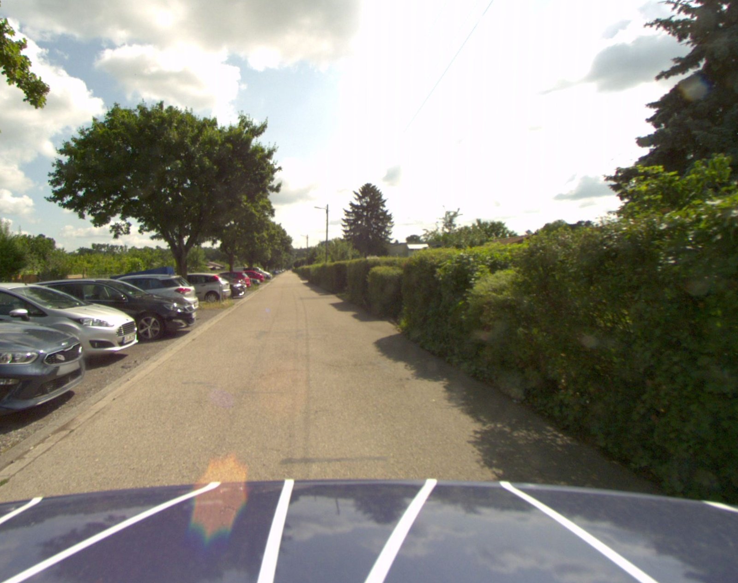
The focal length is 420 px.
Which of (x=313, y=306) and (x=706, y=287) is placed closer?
(x=706, y=287)

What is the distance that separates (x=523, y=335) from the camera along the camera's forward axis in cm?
493

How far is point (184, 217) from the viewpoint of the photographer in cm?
1425

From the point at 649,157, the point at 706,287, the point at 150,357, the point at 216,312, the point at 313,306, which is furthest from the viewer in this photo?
the point at 649,157

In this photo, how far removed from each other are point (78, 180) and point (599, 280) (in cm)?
1658

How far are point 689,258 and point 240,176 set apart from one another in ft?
51.2

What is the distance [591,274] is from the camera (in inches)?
141

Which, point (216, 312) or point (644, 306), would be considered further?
point (216, 312)

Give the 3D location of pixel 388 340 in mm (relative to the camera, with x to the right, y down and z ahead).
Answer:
(296, 1041, 9264)

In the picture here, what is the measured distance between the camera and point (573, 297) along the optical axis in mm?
3816

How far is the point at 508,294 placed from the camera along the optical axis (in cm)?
517

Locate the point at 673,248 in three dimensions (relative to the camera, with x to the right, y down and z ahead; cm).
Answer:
(206, -31, 340)

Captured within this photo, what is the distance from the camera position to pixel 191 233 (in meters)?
15.1

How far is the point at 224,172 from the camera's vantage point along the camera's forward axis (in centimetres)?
1357

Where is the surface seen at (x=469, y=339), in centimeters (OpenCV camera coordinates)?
(127, 64, 613)

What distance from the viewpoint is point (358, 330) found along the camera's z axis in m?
10.8

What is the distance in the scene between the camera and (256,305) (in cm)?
1807

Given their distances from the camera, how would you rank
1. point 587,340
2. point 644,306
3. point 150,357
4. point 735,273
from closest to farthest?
point 735,273, point 644,306, point 587,340, point 150,357

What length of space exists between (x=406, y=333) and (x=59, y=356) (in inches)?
263

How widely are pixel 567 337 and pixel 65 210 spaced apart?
15.5m

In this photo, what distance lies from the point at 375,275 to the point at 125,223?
12.7 m

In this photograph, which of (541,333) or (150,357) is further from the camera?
(150,357)

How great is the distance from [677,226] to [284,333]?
7845 mm
